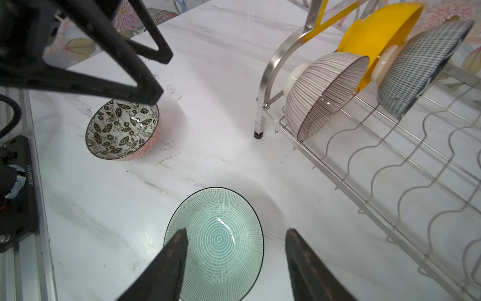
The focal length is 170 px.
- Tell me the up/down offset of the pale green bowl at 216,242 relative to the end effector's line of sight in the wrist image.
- Down by 13.9 cm
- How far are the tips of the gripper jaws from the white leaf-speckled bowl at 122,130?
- 31.0 cm
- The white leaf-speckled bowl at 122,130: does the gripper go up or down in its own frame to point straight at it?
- Down
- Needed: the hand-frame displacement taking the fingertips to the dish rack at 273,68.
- Right by 4.8 cm, up by 7.2 cm, forward by 14.7 cm
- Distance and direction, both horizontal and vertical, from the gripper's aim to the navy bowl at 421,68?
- Right by 21.0 cm, up by 7.3 cm
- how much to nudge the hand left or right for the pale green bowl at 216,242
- Left by 2.4 cm
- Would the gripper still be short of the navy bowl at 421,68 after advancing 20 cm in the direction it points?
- No
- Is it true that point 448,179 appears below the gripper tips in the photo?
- No
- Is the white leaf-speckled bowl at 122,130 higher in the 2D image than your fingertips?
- Yes
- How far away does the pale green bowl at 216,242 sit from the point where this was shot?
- 23.9 cm
